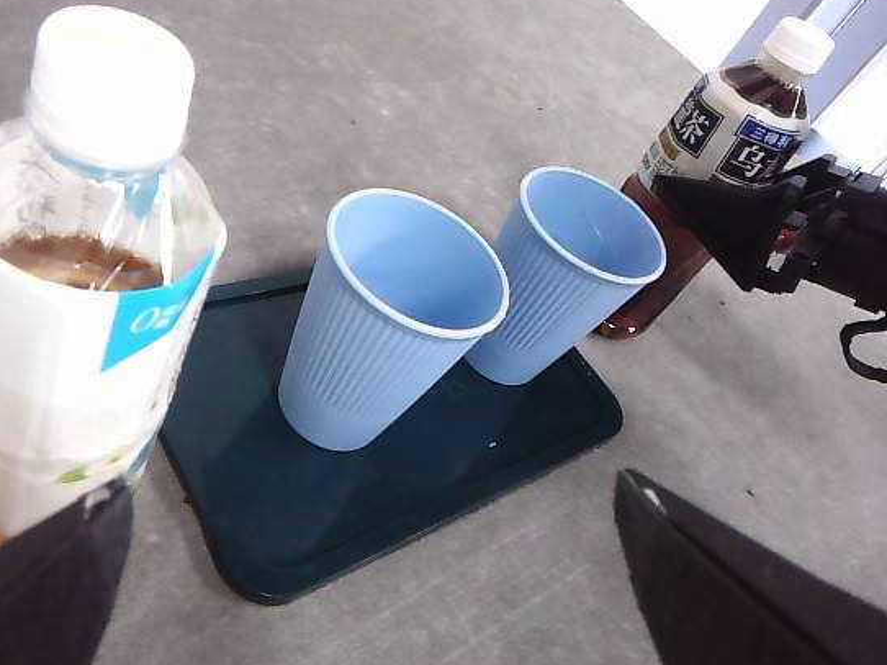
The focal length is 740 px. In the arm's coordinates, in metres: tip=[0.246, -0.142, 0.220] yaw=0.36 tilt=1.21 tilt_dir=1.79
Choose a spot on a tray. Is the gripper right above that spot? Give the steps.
Tray: at (382, 495)
Going straight down, the gripper lands: below the picture
Gap right in the picture ~ 0.068 m
Gap up in the picture ~ 0.135 m
Picture right, in the arm's axes = (cos(yaw), sin(yaw)) = (cos(0.36), sin(0.36)) = (0.936, 0.352)
Picture up, in the arm's axes = (-sin(yaw), cos(yaw)) = (-0.352, 0.936)
Move = gap right * picture right + gap up * picture up = 0.068 * (0.936, 0.352) + 0.135 * (-0.352, 0.936) = (0.016, 0.150) m
Target = tip + move = (0.246, -0.142) + (0.016, 0.150) = (0.262, 0.008) m
Distance to move = sqrt(0.016**2 + 0.150**2) = 0.151 m
Lined up (within 0.02 m)? 0.151 >= 0.02, so no
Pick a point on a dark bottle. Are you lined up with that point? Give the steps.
Dark bottle: at (730, 130)
Going straight down, the gripper lands: below the picture
Gap right in the picture ~ 0.204 m
Gap up in the picture ~ 0.280 m
Picture right, in the arm's axes = (cos(yaw), sin(yaw)) = (cos(0.36), sin(0.36)) = (0.936, 0.352)
Picture up, in the arm's axes = (-sin(yaw), cos(yaw)) = (-0.352, 0.936)
Move = gap right * picture right + gap up * picture up = 0.204 * (0.936, 0.352) + 0.280 * (-0.352, 0.936) = (0.092, 0.334) m
Target = tip + move = (0.246, -0.142) + (0.092, 0.334) = (0.338, 0.192) m
Distance to move = sqrt(0.092**2 + 0.334**2) = 0.346 m
Lined up (within 0.02 m)? 0.346 >= 0.02, so no
